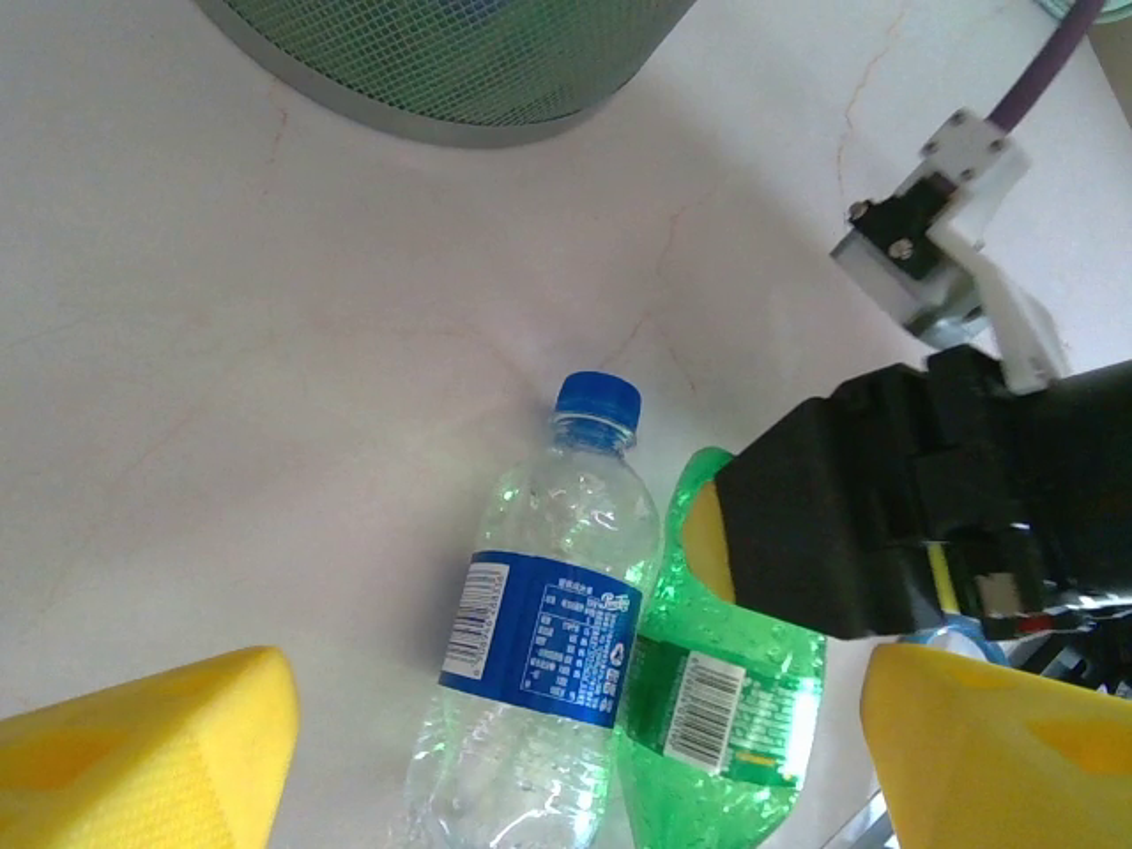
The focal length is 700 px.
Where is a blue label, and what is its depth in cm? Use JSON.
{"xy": [543, 628], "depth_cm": 19.6}
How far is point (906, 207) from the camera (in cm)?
20.2
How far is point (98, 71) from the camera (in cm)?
22.6
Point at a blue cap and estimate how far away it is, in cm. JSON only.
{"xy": [591, 393], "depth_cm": 24.0}
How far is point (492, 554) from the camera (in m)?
0.211
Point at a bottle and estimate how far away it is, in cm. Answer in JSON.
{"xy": [726, 680], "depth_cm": 20.5}
